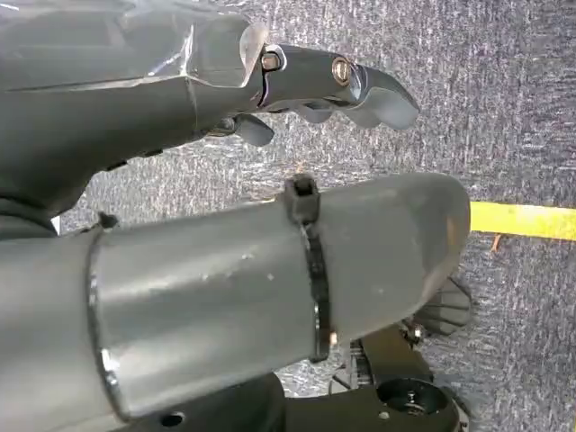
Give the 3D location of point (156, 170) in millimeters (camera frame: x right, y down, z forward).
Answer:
(-275, -96, 837)

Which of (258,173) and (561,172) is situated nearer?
(561,172)

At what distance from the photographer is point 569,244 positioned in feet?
1.576

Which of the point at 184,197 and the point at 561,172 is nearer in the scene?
the point at 561,172

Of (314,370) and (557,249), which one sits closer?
(557,249)

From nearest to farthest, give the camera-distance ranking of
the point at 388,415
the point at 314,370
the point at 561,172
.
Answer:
the point at 388,415 < the point at 561,172 < the point at 314,370

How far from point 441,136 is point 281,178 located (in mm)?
280

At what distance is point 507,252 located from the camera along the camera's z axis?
518 mm

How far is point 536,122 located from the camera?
49.3 cm

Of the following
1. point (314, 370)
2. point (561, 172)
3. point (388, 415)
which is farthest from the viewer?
point (314, 370)

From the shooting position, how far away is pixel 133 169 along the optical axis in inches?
34.20

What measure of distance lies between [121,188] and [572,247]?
0.859 metres

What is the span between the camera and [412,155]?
0.578 meters

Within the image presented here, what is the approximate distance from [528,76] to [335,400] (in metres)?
0.499

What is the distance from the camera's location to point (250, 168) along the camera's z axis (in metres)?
0.724

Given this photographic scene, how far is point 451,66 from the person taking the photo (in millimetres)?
545

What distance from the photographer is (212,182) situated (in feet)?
2.516

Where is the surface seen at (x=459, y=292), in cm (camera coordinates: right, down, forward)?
(25.3, 11.4, 54.9)

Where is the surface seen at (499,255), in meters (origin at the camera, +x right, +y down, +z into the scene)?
(0.301, 0.056, 0.523)

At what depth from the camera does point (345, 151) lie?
0.632 metres

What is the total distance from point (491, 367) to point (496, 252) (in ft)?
0.558

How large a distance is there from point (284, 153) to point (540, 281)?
1.463 feet

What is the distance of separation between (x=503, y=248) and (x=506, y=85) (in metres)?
0.229
